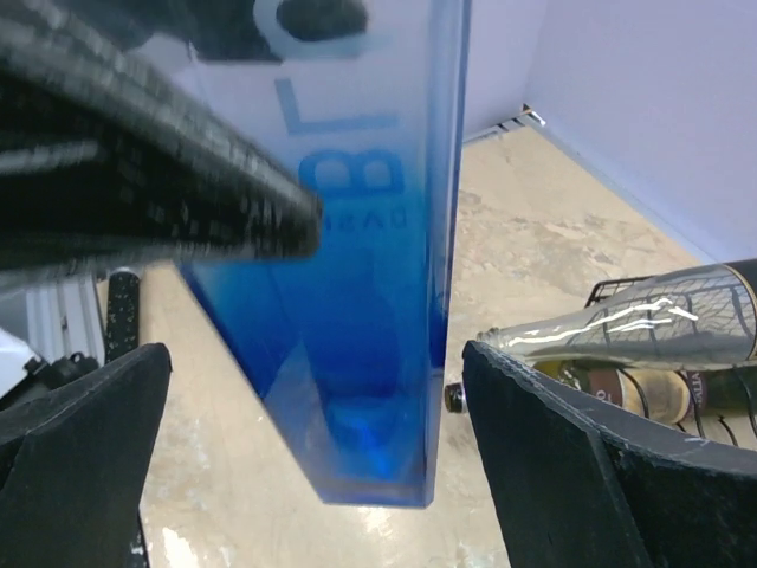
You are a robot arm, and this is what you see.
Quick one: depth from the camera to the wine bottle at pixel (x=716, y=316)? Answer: About 379 millimetres
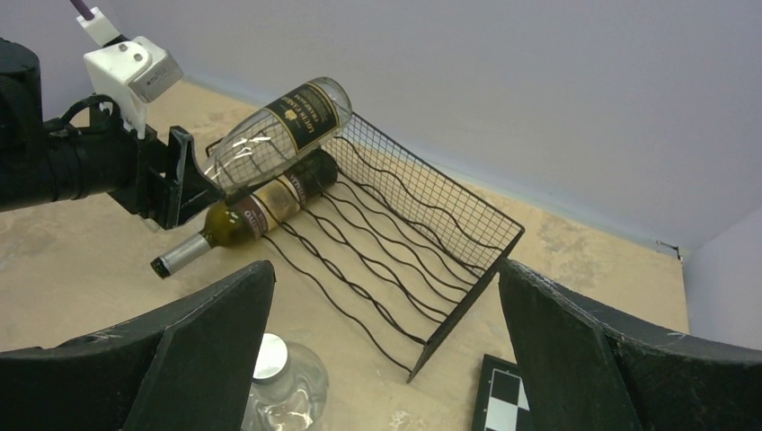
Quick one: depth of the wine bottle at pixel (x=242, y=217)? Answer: About 530 millimetres
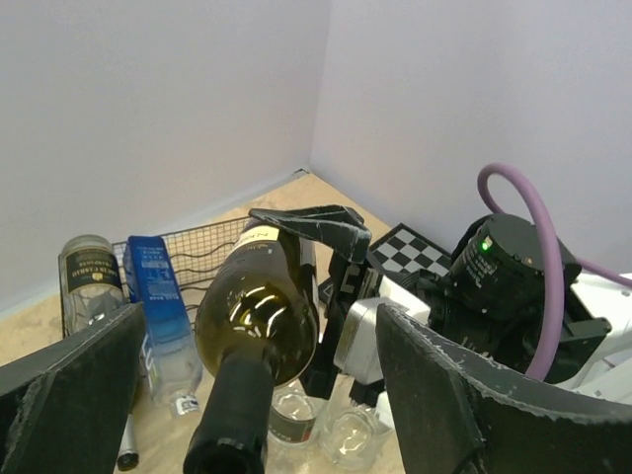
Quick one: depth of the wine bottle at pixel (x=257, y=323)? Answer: About 215 millimetres
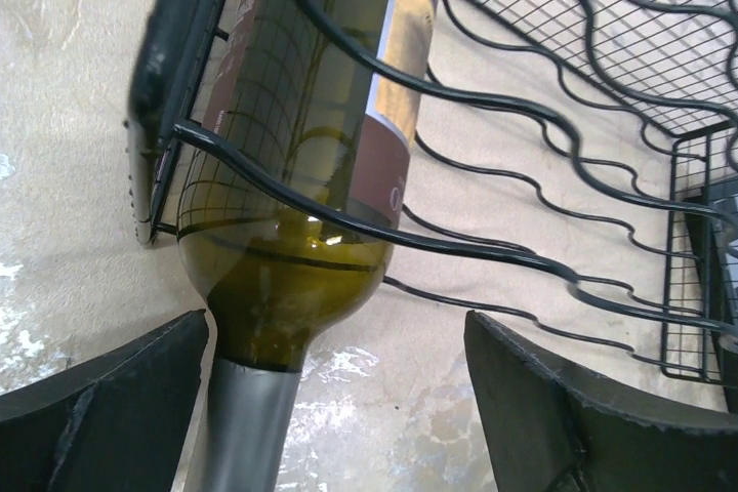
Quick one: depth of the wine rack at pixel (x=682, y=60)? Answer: About 388 millimetres
